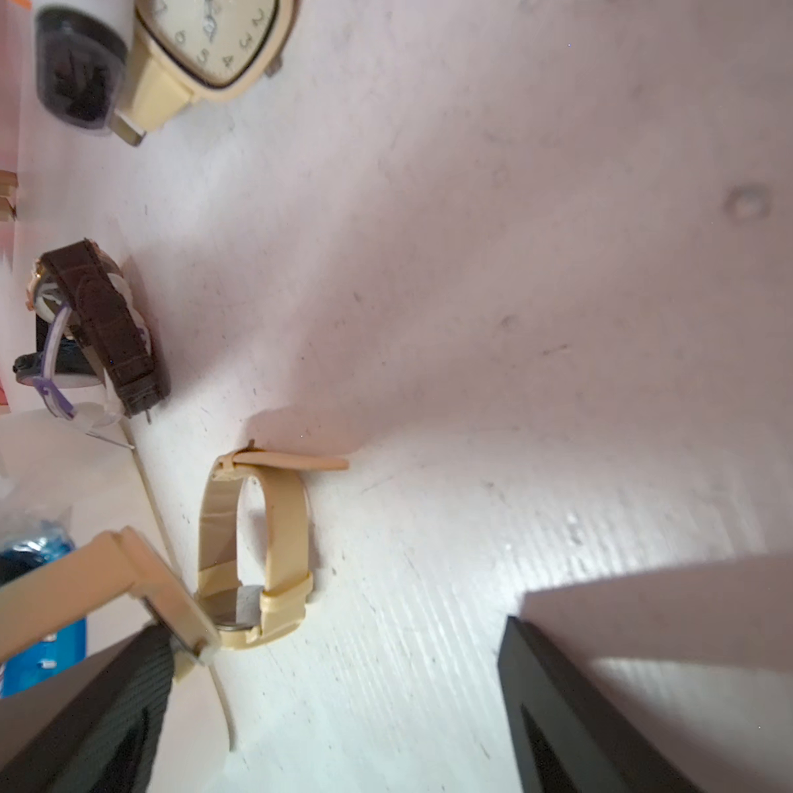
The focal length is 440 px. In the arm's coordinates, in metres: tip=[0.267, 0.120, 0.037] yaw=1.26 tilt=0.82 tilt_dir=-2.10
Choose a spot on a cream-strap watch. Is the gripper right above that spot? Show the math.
Cream-strap watch: at (251, 620)
Going straight down, the gripper lands at: (428, 583)
Gap right in the picture ≈ -0.053 m
Gap up in the picture ≈ -0.033 m
Picture right, in the arm's axes = (cos(yaw), sin(yaw)) = (cos(1.26), sin(1.26)) = (0.306, 0.952)
Picture up, in the arm's axes = (-sin(yaw), cos(yaw)) = (-0.952, 0.306)
Move = gap right · picture right + gap up · picture up = -0.053 · (0.306, 0.952) + (-0.033) · (-0.952, 0.306) = (0.015, -0.061) m
Goal = tip + move = (0.267, 0.120) + (0.015, -0.061) = (0.282, 0.059) m
Length of the move = √(0.015² + (-0.061)²) = 0.063 m
Lined up (within 0.02 m)? 0.063 ≥ 0.02, so no
